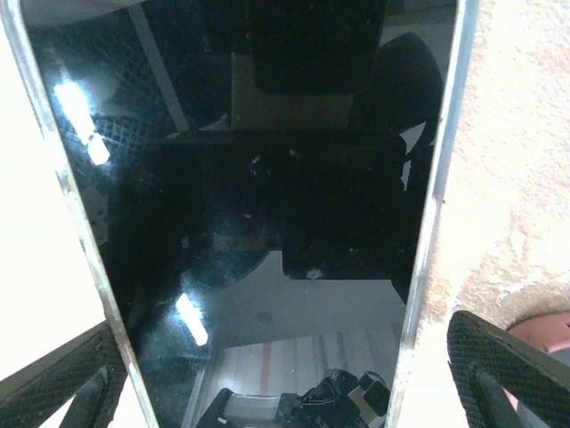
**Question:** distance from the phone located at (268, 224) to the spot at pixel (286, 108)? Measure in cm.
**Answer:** The distance is about 2.6cm.

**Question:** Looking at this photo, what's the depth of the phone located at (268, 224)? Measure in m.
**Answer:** Looks like 0.080m.

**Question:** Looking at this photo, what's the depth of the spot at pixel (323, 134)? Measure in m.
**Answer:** It's about 0.072m away.

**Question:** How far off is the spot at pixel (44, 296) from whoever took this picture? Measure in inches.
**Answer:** Its depth is about 3.8in.

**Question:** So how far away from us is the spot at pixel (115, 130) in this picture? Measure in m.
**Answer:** I'd estimate 0.071m.

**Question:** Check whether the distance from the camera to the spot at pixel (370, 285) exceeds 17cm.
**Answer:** Nope

